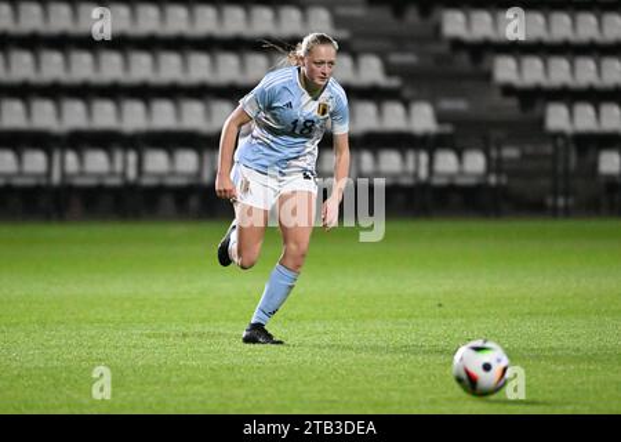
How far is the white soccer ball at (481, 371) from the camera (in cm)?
653.5
